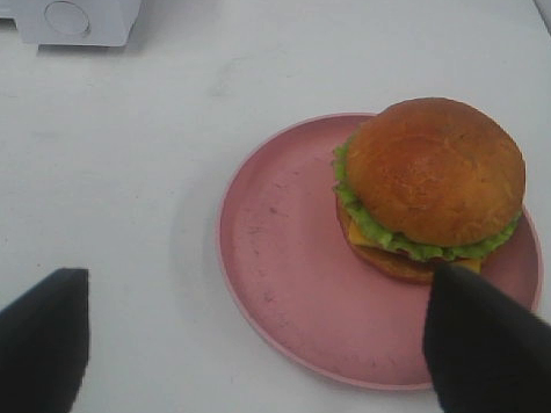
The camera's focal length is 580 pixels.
<question>Can you tell how far the pink plate at 282,273 is from the camera?
[a] 39.0 centimeters
[b] 26.3 centimeters</question>
<answer>a</answer>
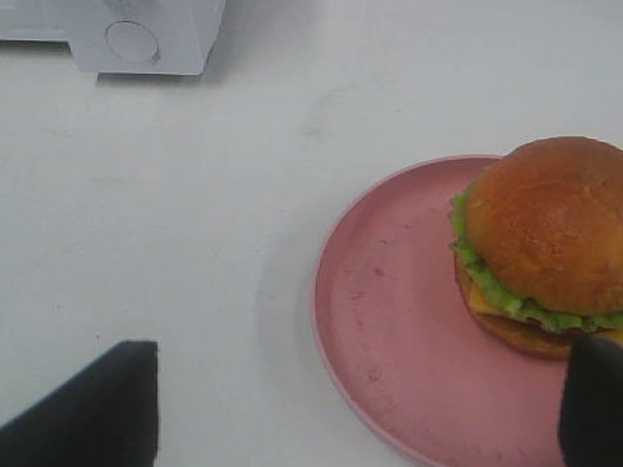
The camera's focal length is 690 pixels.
<question>Can you tell how far the burger at 570,242 is from the camera?
[a] 217.3 centimeters
[b] 114.2 centimeters
[c] 31.5 centimeters
[d] 60.0 centimeters</question>
<answer>c</answer>
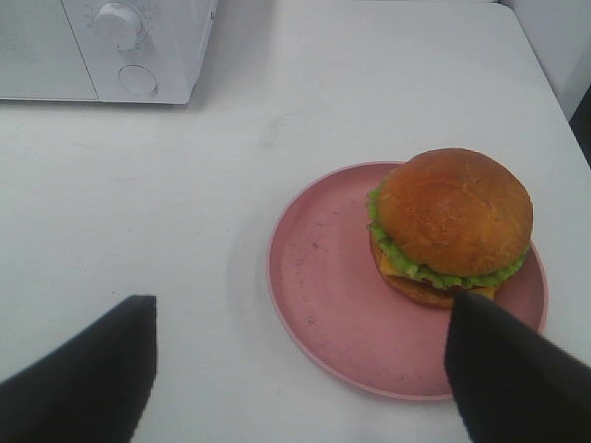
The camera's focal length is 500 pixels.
<question>Can you tell how far the pink plate at 328,290 is from the camera?
[a] 20.1 centimeters
[b] 39.2 centimeters</question>
<answer>b</answer>
